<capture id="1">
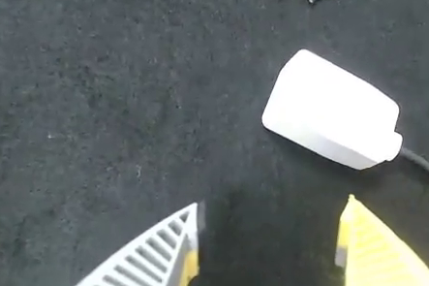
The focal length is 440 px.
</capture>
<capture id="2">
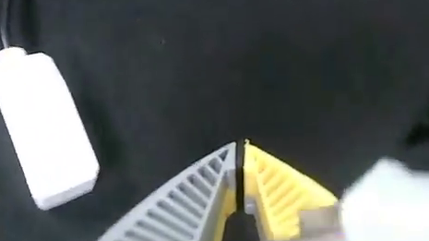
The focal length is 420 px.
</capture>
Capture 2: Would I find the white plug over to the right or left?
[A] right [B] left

B

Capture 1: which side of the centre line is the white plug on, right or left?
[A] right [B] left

A

